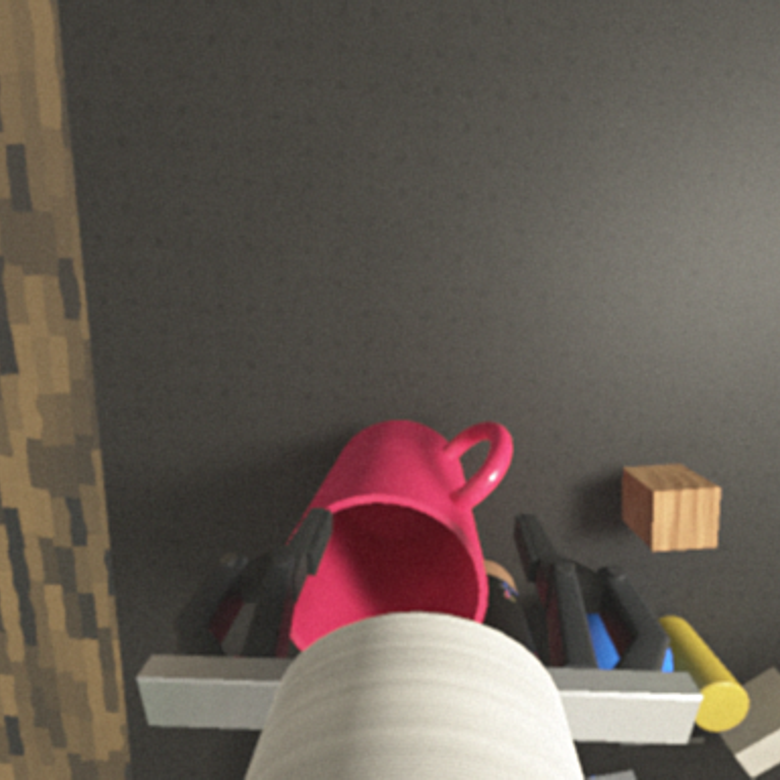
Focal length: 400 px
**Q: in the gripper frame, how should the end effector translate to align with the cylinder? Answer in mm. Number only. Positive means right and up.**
[171, -148]

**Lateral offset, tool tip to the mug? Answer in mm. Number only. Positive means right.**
-18

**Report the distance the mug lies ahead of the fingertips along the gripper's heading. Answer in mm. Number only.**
106

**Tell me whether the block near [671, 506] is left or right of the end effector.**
right

